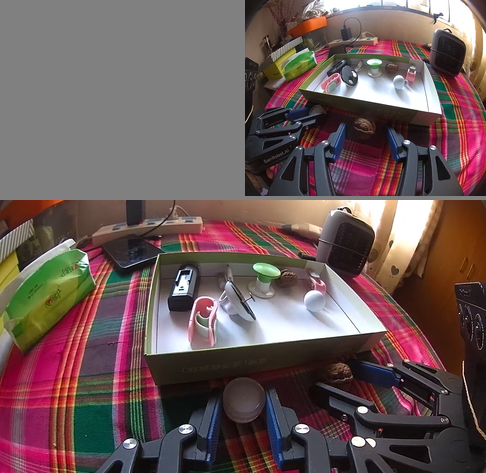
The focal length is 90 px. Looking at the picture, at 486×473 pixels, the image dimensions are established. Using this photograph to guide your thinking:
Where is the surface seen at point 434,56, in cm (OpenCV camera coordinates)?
(19.7, -12.7, 18.6)

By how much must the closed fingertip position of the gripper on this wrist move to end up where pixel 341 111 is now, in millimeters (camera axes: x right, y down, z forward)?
(-40, -20, 20)

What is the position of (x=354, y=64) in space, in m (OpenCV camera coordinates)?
(-0.029, -0.099, 0.235)

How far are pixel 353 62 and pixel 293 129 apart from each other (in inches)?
8.33

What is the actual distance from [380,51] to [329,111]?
26.9cm

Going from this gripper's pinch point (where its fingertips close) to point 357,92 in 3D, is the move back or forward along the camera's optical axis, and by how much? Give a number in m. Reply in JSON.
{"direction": "forward", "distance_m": 0.044}

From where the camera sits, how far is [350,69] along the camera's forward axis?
0.601 feet

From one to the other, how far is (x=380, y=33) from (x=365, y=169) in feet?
1.97

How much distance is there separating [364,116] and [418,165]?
0.358 feet

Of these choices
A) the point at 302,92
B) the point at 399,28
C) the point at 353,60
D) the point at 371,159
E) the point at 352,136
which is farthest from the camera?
the point at 399,28

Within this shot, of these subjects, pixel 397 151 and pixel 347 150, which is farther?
pixel 347 150

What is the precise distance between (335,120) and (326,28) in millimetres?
645

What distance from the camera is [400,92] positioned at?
0.536 ft

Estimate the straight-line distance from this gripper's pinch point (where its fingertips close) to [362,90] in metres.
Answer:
0.07

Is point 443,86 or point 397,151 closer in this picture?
point 397,151

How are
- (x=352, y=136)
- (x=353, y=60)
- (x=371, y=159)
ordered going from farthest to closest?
(x=353, y=60), (x=352, y=136), (x=371, y=159)

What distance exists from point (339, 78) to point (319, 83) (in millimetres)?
57

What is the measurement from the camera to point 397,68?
185 mm

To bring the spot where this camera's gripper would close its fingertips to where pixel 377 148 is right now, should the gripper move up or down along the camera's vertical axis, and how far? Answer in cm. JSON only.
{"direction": "down", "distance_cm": 2.4}

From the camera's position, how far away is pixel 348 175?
0.09m

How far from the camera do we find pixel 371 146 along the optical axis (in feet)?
0.36

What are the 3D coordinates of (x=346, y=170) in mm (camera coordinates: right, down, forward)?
(-24, 87, 92)

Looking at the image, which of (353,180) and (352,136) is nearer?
(353,180)

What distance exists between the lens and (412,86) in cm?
17.1

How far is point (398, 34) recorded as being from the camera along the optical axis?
0.41m

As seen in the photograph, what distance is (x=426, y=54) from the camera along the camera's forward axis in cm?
29.2

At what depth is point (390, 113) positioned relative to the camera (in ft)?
0.38
